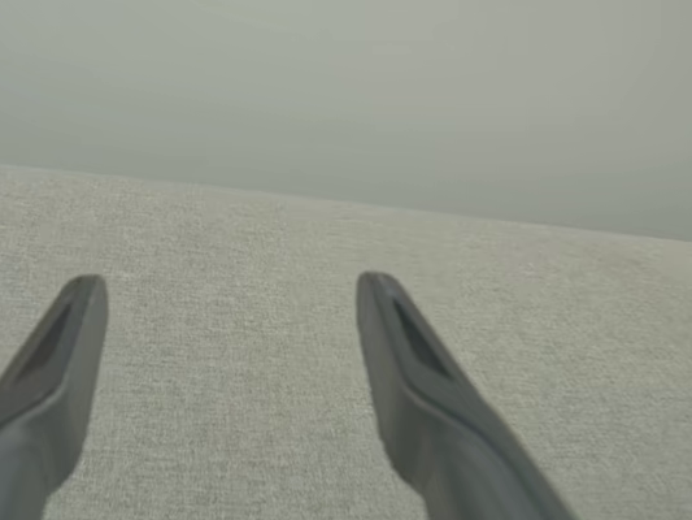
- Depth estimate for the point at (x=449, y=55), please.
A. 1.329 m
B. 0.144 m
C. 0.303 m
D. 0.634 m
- D. 0.634 m
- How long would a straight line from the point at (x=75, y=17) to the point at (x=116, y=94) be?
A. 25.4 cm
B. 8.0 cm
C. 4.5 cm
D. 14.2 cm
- B. 8.0 cm
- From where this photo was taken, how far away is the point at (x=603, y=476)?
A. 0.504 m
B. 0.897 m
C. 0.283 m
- C. 0.283 m
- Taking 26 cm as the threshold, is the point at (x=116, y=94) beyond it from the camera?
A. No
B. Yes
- B. Yes
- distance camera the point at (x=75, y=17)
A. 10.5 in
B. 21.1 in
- B. 21.1 in
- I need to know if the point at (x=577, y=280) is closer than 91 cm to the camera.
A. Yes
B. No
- A. Yes
